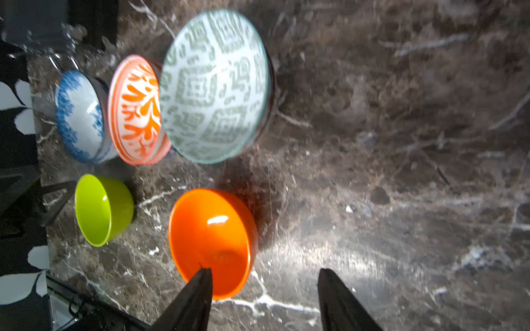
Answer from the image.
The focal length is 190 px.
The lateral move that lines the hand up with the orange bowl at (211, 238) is 69 millimeters to the left.
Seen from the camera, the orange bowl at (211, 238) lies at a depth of 246 millimeters.
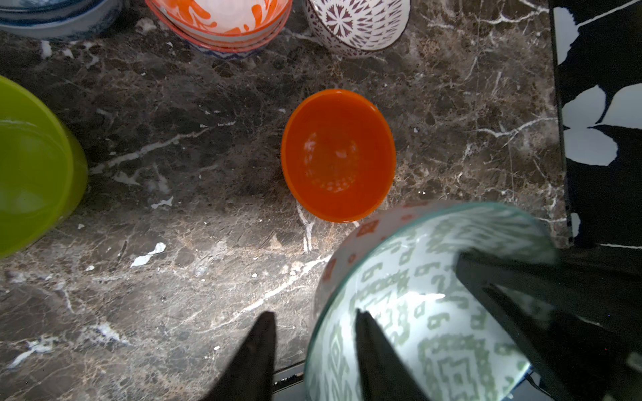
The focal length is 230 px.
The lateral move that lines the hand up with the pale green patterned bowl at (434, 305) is 74 millimeters to the right.
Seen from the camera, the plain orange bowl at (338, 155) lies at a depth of 242 millimeters.
